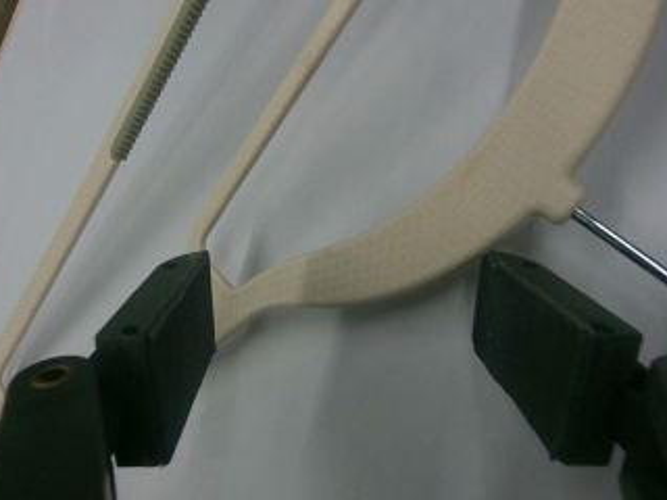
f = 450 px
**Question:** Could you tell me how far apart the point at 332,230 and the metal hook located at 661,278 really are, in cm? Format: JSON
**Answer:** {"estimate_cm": 8.1}

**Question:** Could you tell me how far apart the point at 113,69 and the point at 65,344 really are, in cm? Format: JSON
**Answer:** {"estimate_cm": 15.1}

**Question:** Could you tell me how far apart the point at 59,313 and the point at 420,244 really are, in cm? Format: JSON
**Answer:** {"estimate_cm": 18.2}

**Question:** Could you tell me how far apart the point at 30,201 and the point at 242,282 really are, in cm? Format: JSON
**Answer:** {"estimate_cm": 18.3}

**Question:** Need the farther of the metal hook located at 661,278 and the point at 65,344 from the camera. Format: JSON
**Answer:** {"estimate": "point at 65,344"}

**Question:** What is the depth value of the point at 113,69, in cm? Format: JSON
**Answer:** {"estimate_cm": 24.3}

